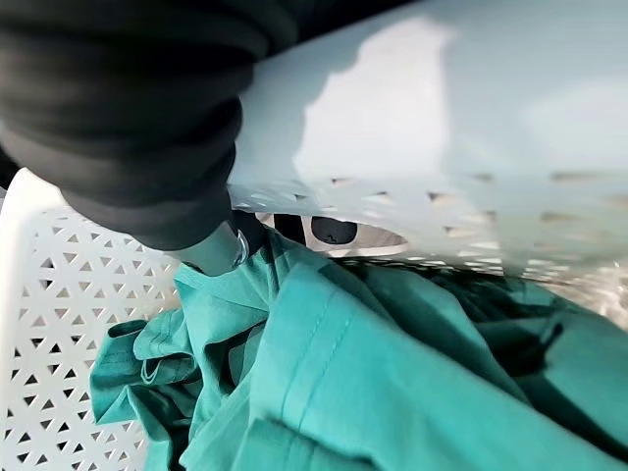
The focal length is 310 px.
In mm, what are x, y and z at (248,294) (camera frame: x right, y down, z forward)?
(-19, 17, 119)

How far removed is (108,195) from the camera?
60 mm

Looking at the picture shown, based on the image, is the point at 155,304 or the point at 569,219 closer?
the point at 569,219

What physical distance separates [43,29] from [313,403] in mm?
88

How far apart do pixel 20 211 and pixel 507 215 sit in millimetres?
161

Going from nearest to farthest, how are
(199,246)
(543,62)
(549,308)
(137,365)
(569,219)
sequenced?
(543,62), (569,219), (199,246), (549,308), (137,365)

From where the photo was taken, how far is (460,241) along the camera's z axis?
8.7cm

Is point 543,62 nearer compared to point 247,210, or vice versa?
point 543,62

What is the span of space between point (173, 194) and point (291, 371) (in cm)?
5.5

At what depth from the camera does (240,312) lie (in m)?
0.125

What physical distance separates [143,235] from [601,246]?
11.1 centimetres

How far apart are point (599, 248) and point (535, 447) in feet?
0.163

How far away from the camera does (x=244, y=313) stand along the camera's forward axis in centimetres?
12.4

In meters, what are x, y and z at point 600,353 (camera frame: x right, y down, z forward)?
(0.087, 0.030, 0.089)

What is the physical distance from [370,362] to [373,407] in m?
0.011

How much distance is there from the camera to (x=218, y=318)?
0.128 m

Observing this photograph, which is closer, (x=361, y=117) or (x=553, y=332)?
(x=361, y=117)

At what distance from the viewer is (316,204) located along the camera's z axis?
85mm

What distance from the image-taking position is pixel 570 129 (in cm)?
4.4

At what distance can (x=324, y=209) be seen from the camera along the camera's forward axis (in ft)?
0.286

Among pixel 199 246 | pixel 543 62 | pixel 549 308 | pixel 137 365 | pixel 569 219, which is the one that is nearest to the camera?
pixel 543 62

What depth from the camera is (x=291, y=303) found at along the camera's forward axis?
0.291ft

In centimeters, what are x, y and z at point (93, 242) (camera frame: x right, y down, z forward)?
(-9.7, -0.4, 14.8)
